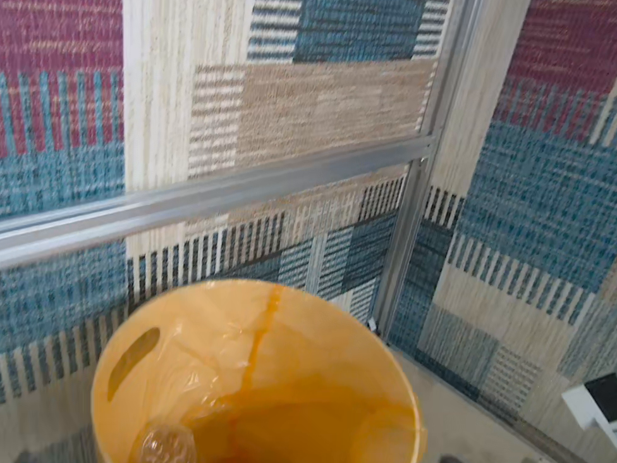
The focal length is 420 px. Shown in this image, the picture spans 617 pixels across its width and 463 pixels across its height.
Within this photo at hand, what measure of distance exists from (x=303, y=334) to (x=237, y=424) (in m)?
0.155

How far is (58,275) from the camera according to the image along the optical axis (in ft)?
1.276

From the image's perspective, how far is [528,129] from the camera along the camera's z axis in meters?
0.701

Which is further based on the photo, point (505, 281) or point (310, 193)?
point (505, 281)

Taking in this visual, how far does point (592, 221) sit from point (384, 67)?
35.7 centimetres

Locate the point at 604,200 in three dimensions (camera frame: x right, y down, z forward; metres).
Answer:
(0.396, -0.040, 0.660)

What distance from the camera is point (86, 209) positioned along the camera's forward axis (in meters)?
0.356

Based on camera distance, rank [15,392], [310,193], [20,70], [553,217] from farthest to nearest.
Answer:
[553,217]
[310,193]
[15,392]
[20,70]

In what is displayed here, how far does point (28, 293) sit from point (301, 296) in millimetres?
273

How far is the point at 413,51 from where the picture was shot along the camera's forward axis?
0.675 meters

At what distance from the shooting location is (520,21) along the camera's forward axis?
675 mm

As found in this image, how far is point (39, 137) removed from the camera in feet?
1.058

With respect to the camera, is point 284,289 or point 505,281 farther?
point 505,281

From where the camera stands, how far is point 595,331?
2.323 feet

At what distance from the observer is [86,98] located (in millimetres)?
339

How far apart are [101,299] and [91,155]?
0.157 metres

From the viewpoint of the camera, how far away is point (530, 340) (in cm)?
77.8

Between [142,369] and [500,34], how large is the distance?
0.669 m

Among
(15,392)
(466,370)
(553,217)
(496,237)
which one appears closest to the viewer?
(15,392)

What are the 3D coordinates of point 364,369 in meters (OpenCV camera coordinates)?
(0.048, 0.120, 0.409)

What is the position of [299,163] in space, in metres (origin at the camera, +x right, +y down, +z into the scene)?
(-0.016, -0.083, 0.558)

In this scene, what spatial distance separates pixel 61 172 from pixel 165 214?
0.103 meters

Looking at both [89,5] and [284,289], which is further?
[284,289]
